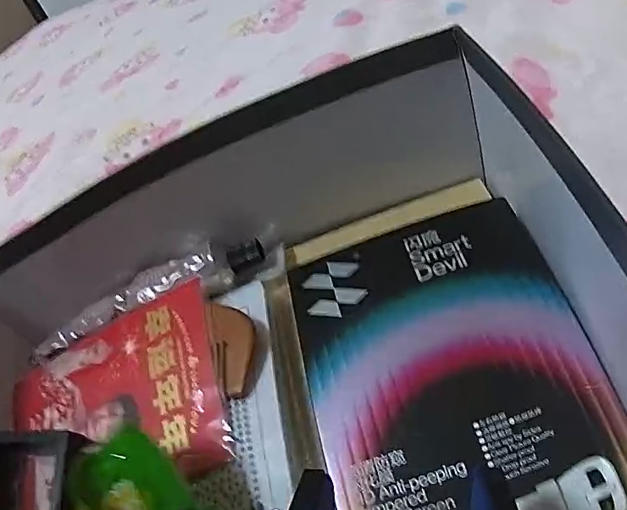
What's the depth of point [426, 279] in this frame, in centimetres? Digits only. -> 20.5
Depth of point [463, 137] from the viewer, in centimetres? Digits only. -> 24.5
how far away is point [294, 78] from the camera in this shot
(Unit: centimetres) Digits only. -> 41.0
How far away does point [332, 115] sit from the point where this was shot, in centimetres? Digits only. -> 23.0
How much farther off is point [405, 37] than point [570, 141], in centimetres? Digits only. -> 13.9
